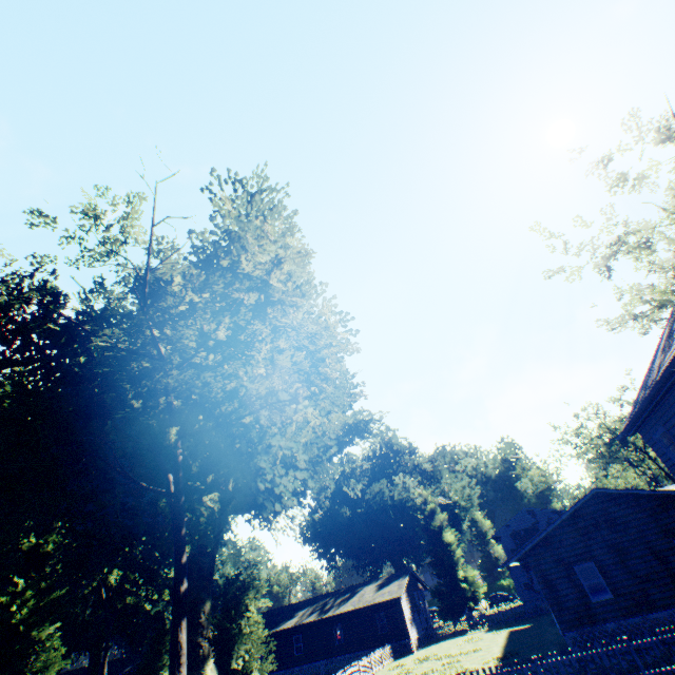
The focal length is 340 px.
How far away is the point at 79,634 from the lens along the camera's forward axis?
139 ft

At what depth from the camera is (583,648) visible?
13.5 metres

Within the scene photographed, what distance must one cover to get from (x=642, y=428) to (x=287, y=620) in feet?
142

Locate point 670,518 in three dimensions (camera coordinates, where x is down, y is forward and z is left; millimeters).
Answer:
(9630, 17969, -17716)

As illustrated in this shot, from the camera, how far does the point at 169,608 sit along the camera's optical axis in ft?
158

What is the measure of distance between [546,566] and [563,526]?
2427 millimetres

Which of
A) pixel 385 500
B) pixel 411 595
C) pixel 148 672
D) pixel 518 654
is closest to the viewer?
pixel 518 654

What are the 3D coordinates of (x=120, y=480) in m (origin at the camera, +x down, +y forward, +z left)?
(9.30, 21.95, 14.10)

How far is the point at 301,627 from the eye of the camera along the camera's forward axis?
37438mm

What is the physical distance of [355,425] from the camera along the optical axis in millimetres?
42062

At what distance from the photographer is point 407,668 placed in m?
26.2

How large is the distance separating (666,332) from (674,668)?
12.3 m

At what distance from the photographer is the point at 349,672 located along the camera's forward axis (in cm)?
2473

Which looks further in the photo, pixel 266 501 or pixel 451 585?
pixel 451 585

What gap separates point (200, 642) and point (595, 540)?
25.1 meters

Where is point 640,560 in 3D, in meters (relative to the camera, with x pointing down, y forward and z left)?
(11.67, 17.66, -15.86)

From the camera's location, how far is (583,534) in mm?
19109

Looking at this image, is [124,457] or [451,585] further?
[451,585]

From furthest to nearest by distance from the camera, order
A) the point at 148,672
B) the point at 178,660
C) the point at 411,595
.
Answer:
the point at 411,595, the point at 148,672, the point at 178,660

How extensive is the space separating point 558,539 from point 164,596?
5052 cm

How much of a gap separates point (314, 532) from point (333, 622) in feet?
53.3

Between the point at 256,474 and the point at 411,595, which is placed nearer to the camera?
the point at 256,474

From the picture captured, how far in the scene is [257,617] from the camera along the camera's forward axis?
2120 centimetres
